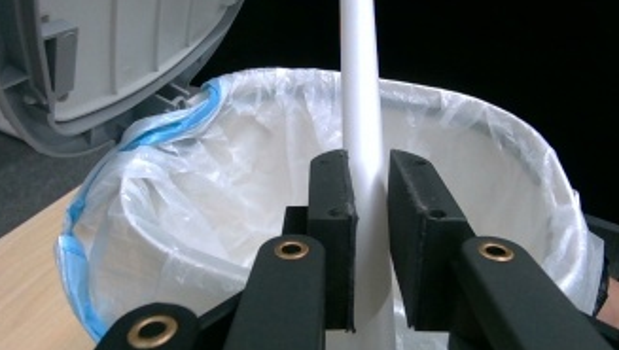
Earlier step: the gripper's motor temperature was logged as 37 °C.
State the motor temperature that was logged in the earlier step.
The logged motor temperature was 37 °C.

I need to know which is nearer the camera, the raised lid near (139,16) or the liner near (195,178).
The raised lid

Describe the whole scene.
A black two-fingered gripper is positioned around an upright white tube in front of an open bin lined with a translucent plastic bag. The bag has a blue strip along its edge, and a grey lid stands open at the upper left. A light wood surface is visible at the lower left, and the background is dark.

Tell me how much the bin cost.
Can't tell from the photo.

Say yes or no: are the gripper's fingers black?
Yes, the gripper's fingers are black.

